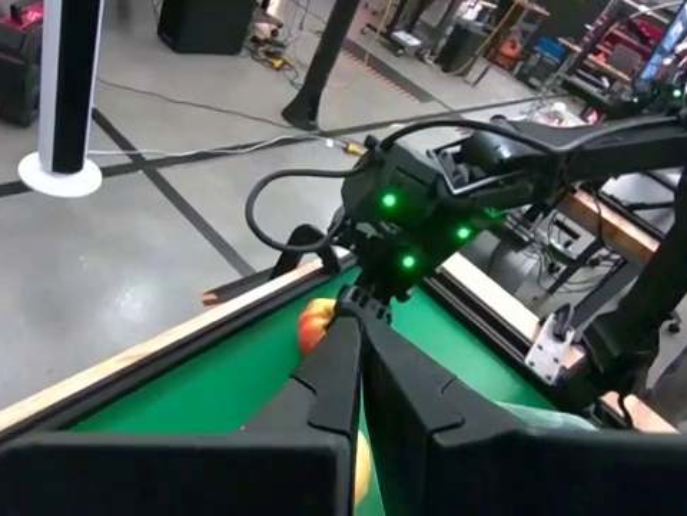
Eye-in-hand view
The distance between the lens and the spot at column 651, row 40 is 2.67 metres.
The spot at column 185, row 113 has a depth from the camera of 2.60 metres.
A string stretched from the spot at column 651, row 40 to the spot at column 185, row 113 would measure 2.66 metres.
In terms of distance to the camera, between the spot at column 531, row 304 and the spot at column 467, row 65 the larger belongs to the spot at column 467, row 65.
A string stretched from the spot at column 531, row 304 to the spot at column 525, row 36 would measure 4.18 metres.
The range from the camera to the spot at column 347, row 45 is 4.98 metres.
